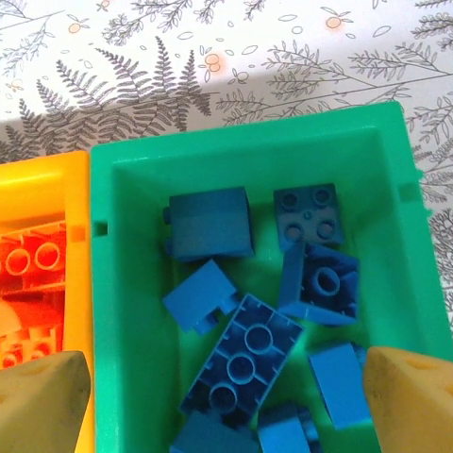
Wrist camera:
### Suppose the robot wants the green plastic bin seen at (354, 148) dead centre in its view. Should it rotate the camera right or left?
right

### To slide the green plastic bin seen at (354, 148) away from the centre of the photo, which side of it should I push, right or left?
left

